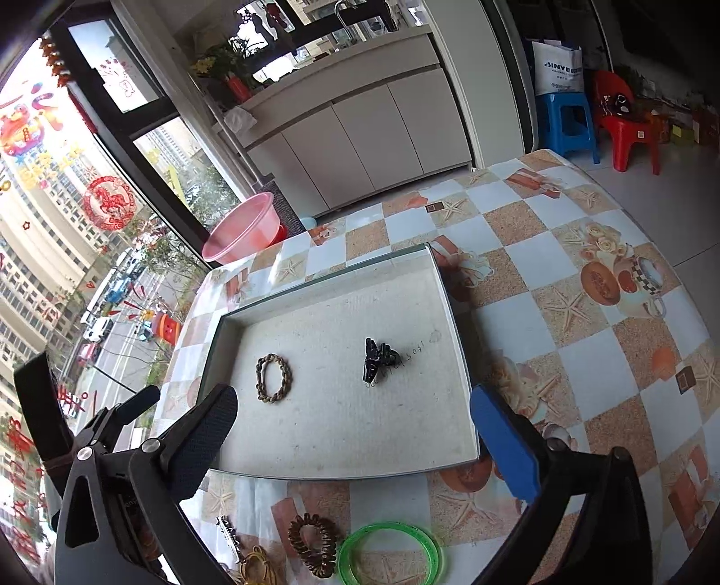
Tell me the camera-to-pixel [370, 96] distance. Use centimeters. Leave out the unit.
102.3
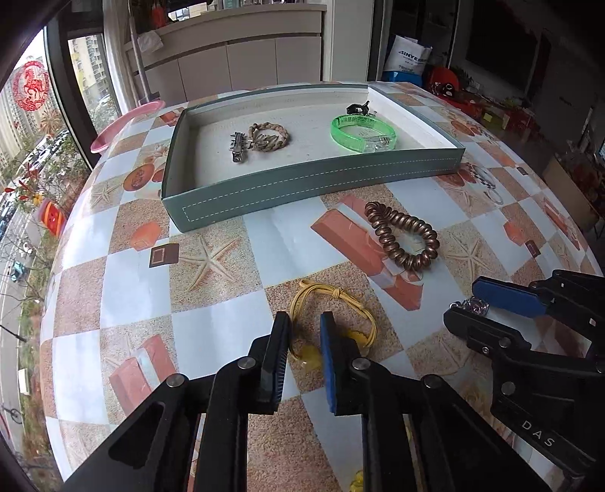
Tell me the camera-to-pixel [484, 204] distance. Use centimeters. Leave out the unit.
19.0
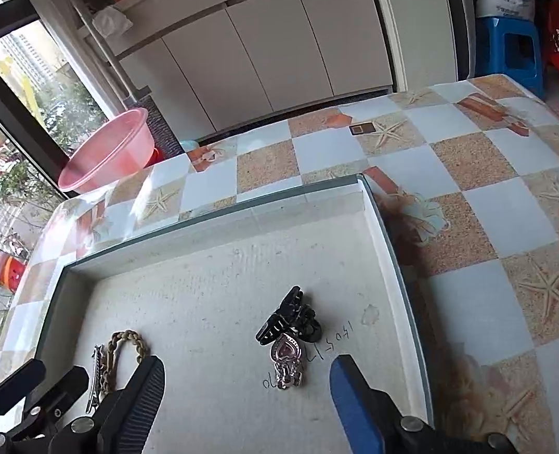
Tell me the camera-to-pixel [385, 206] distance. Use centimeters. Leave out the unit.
24.0
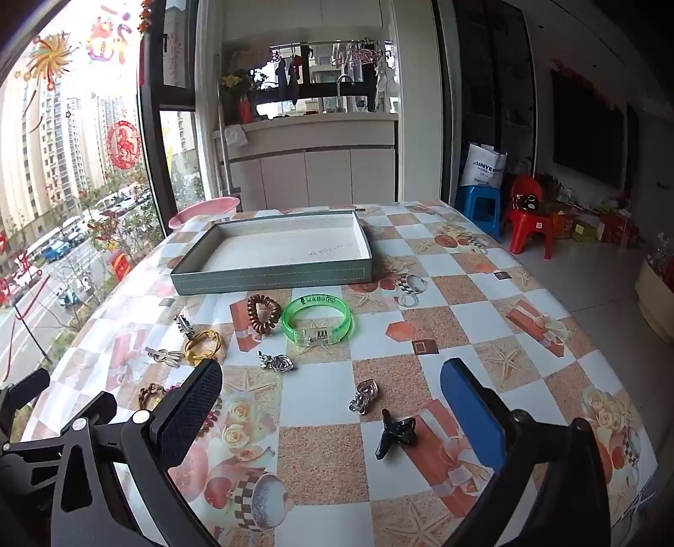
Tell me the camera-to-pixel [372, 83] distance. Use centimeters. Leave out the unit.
156.5
